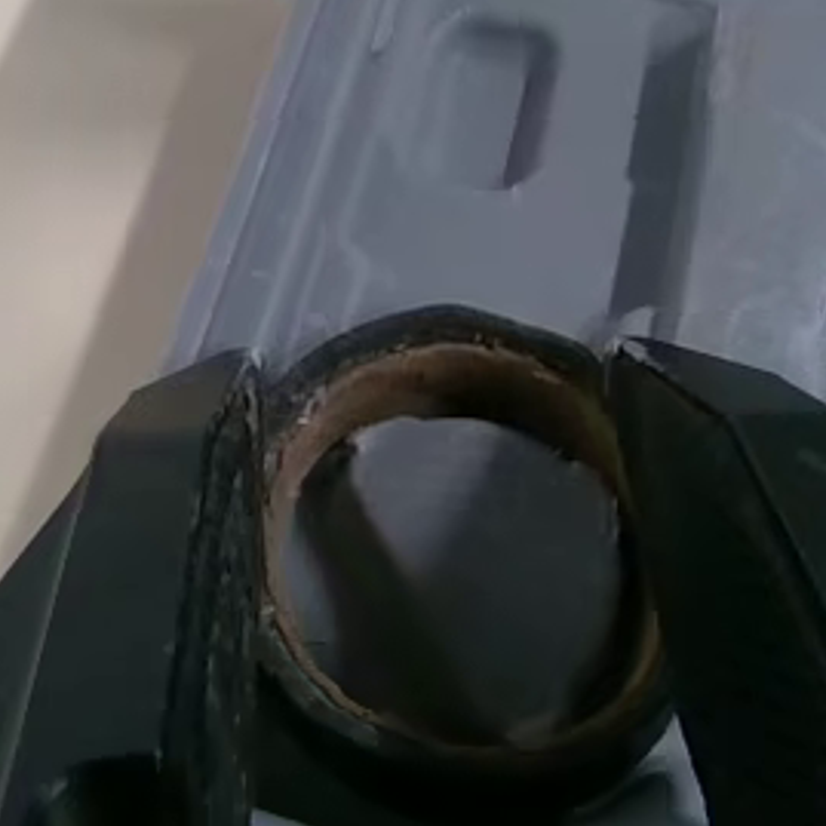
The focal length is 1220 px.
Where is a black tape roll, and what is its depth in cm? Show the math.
Position in the image: (434, 360)
Endpoints: (400, 313), (492, 821)
Apparent size = sqrt((492 - 400)^2 + (821 - 313)^2) = 516 px
Physical size: about 4.2 cm
Depth = focal length * physical size / apparent size = 1220 * 4.2 / 516 = 9.9 cm
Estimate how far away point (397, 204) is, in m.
0.12
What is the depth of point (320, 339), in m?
0.11
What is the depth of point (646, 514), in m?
0.09
